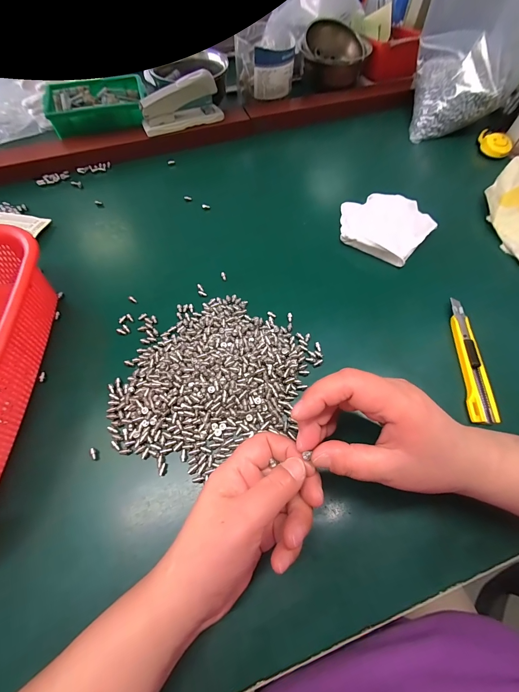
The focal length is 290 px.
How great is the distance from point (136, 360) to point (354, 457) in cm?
21.7

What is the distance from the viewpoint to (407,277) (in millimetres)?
344

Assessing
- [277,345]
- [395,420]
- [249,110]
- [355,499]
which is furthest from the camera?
[249,110]

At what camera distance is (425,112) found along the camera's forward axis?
47.3 cm

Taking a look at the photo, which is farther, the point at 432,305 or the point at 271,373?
the point at 432,305

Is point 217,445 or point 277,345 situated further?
point 277,345

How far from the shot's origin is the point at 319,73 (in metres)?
0.511

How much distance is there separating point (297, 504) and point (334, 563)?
0.208 feet

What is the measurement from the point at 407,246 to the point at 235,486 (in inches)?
13.08

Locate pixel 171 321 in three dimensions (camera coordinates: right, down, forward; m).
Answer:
(-0.095, -0.027, 0.309)

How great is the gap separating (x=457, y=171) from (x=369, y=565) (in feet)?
1.991

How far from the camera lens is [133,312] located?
31.4 centimetres

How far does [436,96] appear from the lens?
45.8 cm

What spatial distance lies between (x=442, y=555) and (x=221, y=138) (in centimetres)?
73.6

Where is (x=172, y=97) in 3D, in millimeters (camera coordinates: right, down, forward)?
(-126, -361, 415)

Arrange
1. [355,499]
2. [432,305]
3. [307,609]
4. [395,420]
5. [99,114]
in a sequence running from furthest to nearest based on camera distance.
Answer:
[99,114], [432,305], [355,499], [307,609], [395,420]

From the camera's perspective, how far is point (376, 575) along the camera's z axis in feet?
0.679

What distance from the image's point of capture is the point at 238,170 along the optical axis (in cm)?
54.0

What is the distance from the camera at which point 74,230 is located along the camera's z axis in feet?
1.243

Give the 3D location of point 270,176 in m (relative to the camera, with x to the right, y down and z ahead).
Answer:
(0.022, -0.333, 0.562)

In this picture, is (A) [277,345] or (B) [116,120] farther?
(B) [116,120]

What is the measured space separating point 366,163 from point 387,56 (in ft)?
0.539

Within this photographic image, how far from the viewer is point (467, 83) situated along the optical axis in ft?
1.454
